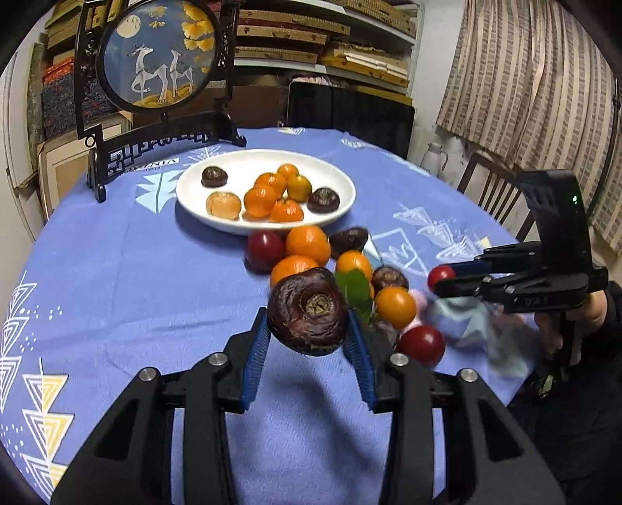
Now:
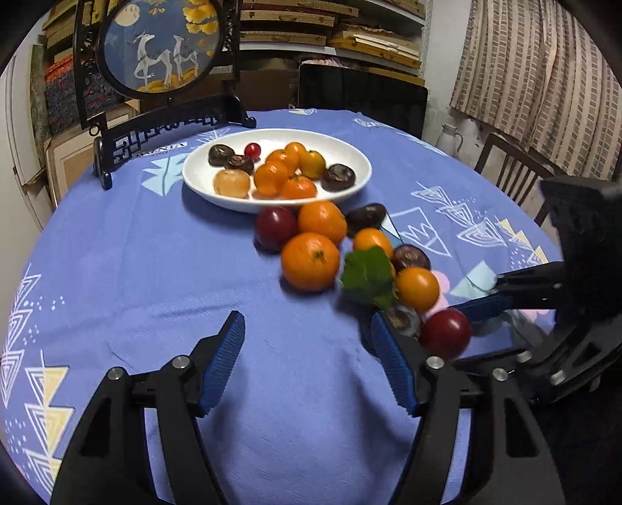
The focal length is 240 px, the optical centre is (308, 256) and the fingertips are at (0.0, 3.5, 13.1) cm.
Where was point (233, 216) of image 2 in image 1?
[225, 237]
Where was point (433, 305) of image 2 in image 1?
[409, 321]
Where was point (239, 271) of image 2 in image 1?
[231, 289]
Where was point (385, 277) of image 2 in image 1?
[364, 297]
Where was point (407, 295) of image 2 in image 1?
[385, 312]
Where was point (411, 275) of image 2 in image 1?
[389, 294]
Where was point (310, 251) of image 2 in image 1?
[297, 272]
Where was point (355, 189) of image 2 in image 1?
[339, 213]
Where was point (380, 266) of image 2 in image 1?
[360, 286]
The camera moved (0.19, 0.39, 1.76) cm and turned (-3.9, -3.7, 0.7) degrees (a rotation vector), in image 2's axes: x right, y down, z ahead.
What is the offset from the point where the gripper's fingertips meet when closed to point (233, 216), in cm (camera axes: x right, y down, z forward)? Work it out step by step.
In image 1: (225, 237)
Lens distortion: small
Corrected for the turn = (225, 237) rotated by (3.9, 3.7, -0.7) degrees = (241, 222)
Disparity in x = 241 − 233 = 8 px, too small to triangulate
Estimated depth ≈ 25.3 cm
Right of the camera ≈ -8.2 cm
Down from the camera ≈ -4.4 cm
Offset = (right, down, depth) − fingertips = (-8.2, -4.4, 25.3) − (0.0, 3.5, 13.1) = (-8.2, -7.9, 12.2) cm
Between the fingers? no
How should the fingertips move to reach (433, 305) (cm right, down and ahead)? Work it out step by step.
In image 1: (409, 321)
Lens distortion: too large to triangulate
Estimated depth ≈ 15.9 cm
Right of the camera ≈ 9.4 cm
Down from the camera ≈ 3.7 cm
Offset = (right, down, depth) − fingertips = (9.4, 3.7, 15.9) − (0.0, 3.5, 13.1) = (9.4, 0.2, 2.8) cm
Between the fingers? no
